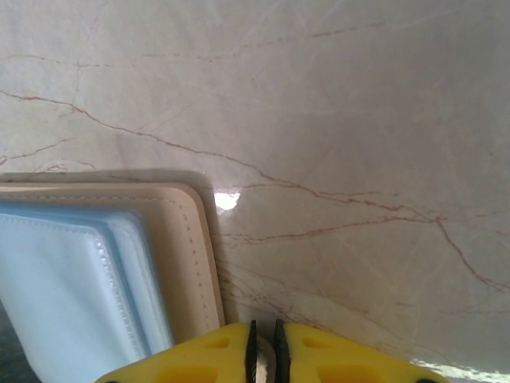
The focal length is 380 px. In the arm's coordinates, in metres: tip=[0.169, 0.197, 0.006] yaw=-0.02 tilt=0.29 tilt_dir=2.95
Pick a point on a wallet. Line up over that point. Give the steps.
Wallet: pixel (197, 256)
Where the gripper would land: (267, 341)
Offset right in the picture ≈ -0.014 m
Offset up in the picture ≈ 0.024 m
Picture right, in the arm's axes = (cos(yaw), sin(yaw)) = (cos(-0.02), sin(-0.02)) = (1.000, -0.020)
Picture up, in the arm's axes = (-sin(yaw), cos(yaw)) = (0.020, 1.000)
Move = offset right × picture right + offset up × picture up = -0.014 × (1.000, -0.020) + 0.024 × (0.020, 1.000) = (-0.014, 0.024) m
New position = tip + move = (0.169, 0.197) + (-0.014, 0.024) = (0.155, 0.221) m
Length of the move = √((-0.014)² + 0.024²) = 0.028 m
Lined up before moving (within 0.02 m)? 0.028 ≥ 0.02, so no
